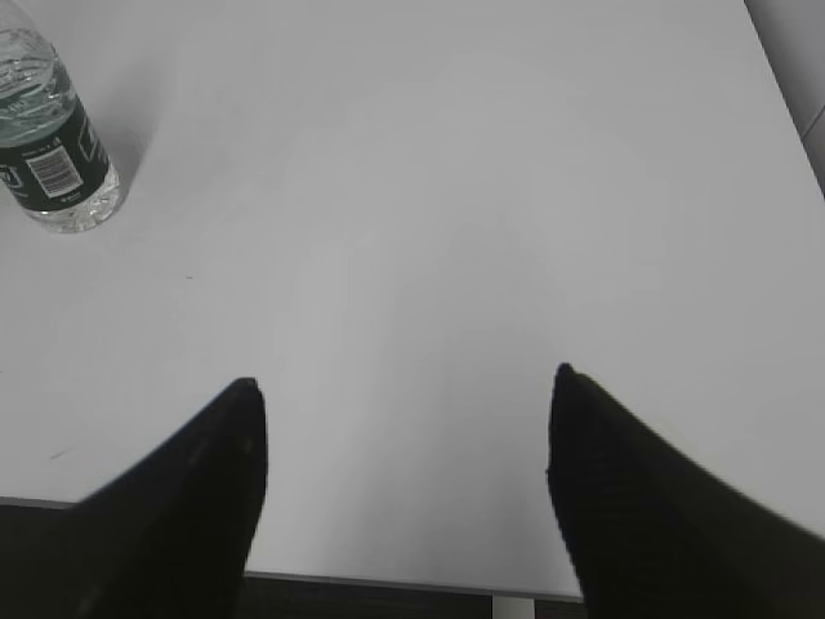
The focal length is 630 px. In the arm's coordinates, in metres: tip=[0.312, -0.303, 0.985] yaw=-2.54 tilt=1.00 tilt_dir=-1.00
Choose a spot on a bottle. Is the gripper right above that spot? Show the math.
Bottle: pixel (52, 148)
Where the gripper would land: (382, 585)
Gap right in the image ~ -0.187 m
Gap up in the image ~ 0.219 m
Image right, in the arm's axes = (cos(yaw), sin(yaw)) = (cos(-2.54), sin(-2.54)) = (-0.824, -0.566)
Image up, in the arm's axes = (-sin(yaw), cos(yaw)) = (0.566, -0.824)
Move = gap right * image right + gap up * image up = -0.187 * (-0.824, -0.566) + 0.219 * (0.566, -0.824) = (0.278, -0.075) m
Target = tip + move = (0.312, -0.303) + (0.278, -0.075) = (0.590, -0.378) m
Length of the move = sqrt(0.278**2 + (-0.075)**2) = 0.288 m
Lined up (within 0.02 m)? 0.288 >= 0.02, so no
